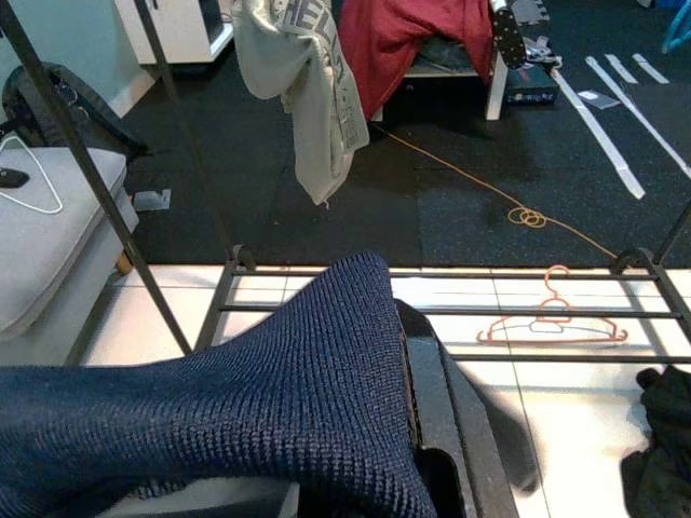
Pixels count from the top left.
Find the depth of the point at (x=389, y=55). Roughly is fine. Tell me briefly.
The range from the camera to the point at (x=389, y=55) is 135 centimeters.
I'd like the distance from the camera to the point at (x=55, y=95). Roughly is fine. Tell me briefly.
The estimated depth of the point at (x=55, y=95) from the camera is 52 centimeters.
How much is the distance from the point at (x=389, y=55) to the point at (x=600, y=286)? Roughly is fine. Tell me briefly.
The Euclidean distance from the point at (x=389, y=55) to the point at (x=600, y=286) measures 90 centimeters.
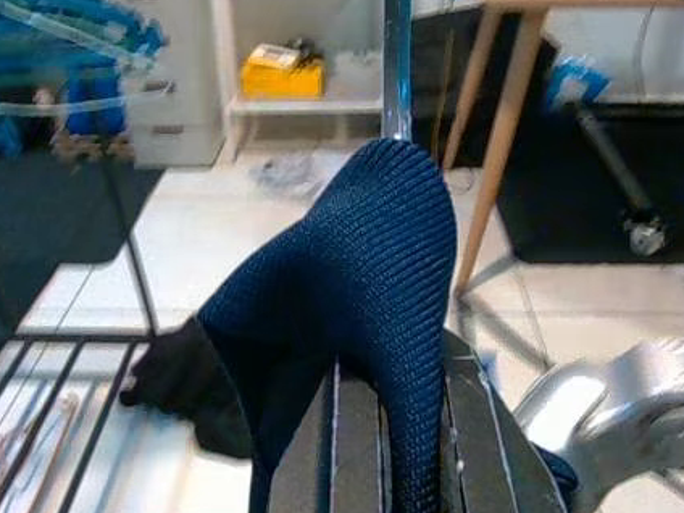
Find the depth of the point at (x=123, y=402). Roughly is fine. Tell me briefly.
The range from the camera to the point at (x=123, y=402) is 130 centimeters.
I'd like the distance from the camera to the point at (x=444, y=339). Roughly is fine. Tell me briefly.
The estimated depth of the point at (x=444, y=339) from the camera is 9 centimeters.
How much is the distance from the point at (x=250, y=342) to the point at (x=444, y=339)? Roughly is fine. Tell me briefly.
The Euclidean distance from the point at (x=250, y=342) to the point at (x=444, y=339) measures 4 centimeters.
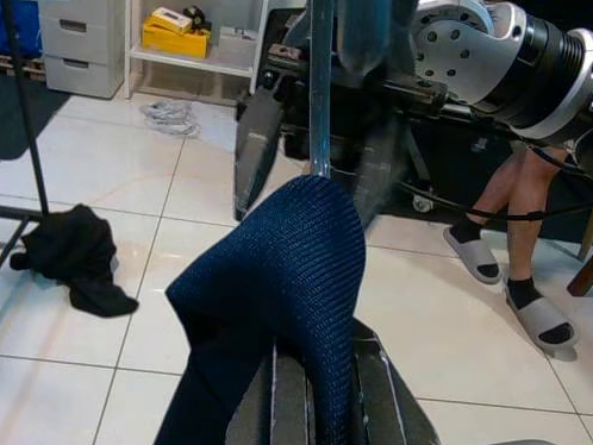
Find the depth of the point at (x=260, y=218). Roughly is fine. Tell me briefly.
The range from the camera to the point at (x=260, y=218) is 10 centimeters.
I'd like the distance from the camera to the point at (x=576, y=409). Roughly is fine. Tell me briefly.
The estimated depth of the point at (x=576, y=409) from the camera is 120 centimeters.
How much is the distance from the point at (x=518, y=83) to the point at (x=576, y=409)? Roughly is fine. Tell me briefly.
The Euclidean distance from the point at (x=518, y=83) to the point at (x=576, y=409) measures 121 centimeters.
